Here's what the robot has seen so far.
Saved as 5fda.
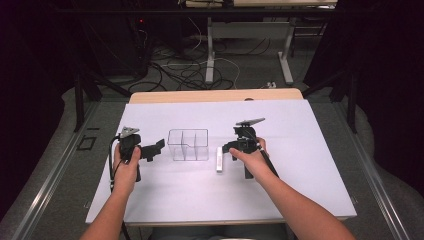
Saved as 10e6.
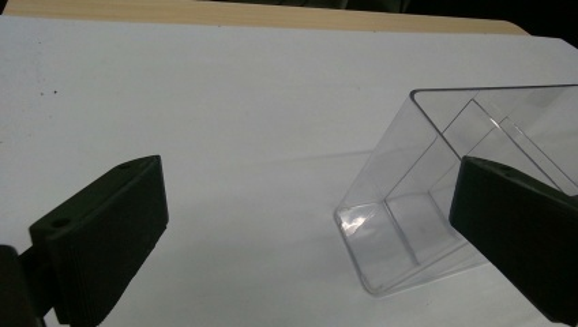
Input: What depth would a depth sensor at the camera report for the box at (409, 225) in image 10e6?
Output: 14.2 cm
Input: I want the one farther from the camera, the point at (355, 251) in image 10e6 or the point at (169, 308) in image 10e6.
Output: the point at (355, 251) in image 10e6
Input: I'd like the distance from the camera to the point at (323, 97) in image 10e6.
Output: 27.7 cm
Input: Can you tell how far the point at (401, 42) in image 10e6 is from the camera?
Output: 37.8 cm
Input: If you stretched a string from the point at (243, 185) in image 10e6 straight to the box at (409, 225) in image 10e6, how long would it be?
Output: 10.7 cm
